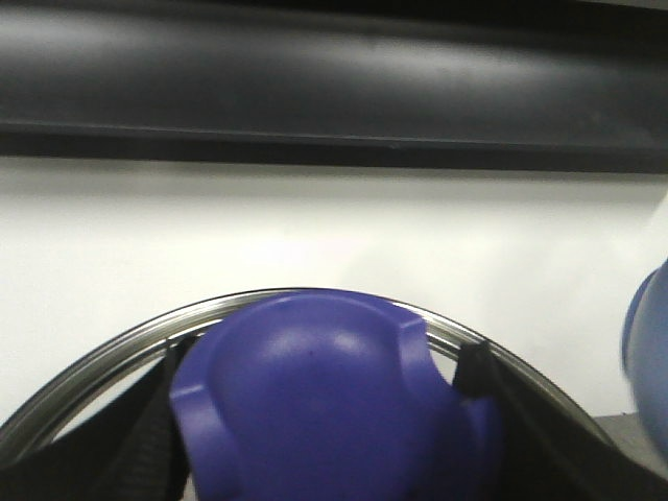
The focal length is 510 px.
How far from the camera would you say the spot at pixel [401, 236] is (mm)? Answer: Roughly 456 mm.
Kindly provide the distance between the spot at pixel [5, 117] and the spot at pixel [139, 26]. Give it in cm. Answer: Roughly 9.4 cm.
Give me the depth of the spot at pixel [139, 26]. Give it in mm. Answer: Roughly 319 mm.
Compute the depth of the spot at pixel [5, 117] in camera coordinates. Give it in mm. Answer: Roughly 296 mm.
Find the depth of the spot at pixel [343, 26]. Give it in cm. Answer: Roughly 35.2 cm.
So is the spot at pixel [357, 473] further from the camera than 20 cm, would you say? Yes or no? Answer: No.
